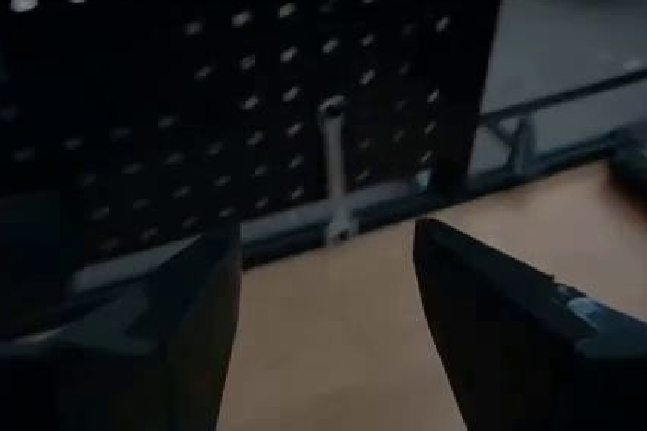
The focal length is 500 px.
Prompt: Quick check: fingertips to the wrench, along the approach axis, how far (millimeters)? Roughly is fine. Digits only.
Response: 289

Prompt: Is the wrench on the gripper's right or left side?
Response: right

